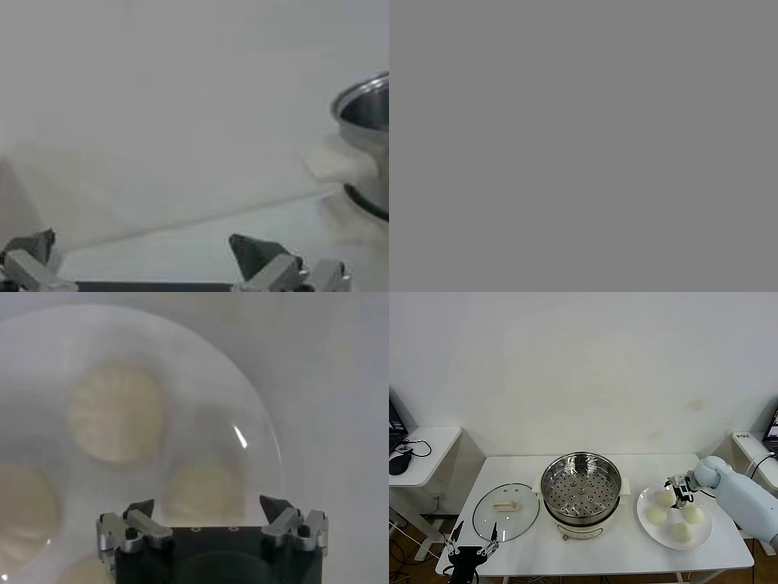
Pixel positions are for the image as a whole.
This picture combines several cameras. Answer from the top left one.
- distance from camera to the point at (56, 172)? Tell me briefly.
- 75.3 cm, roughly.
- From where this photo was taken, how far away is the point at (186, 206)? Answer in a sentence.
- The camera is 77.7 cm from the point at (186, 206).
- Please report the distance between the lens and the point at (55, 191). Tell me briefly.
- 76.2 cm or so.
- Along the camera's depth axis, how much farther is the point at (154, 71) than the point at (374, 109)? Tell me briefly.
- By about 21.1 cm.
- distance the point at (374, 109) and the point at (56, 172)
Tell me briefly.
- Roughly 50.0 cm.
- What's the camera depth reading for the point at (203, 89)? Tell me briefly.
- Somewhere near 72.7 cm.
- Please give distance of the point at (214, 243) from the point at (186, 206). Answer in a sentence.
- It comes to 10.2 cm.
